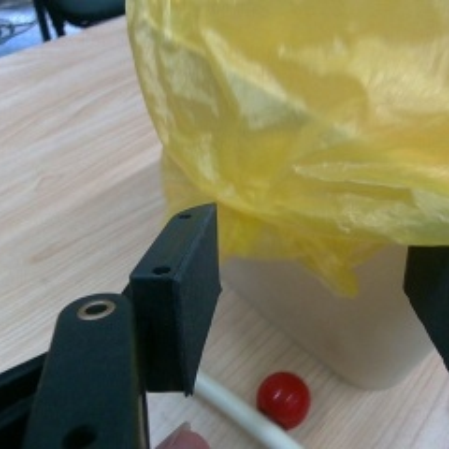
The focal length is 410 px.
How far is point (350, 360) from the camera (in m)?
0.191
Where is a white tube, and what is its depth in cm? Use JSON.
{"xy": [266, 433], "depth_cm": 17.1}
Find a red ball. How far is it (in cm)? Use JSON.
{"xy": [283, 391], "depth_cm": 18.0}
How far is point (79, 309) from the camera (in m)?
0.068
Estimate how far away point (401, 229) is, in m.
0.085
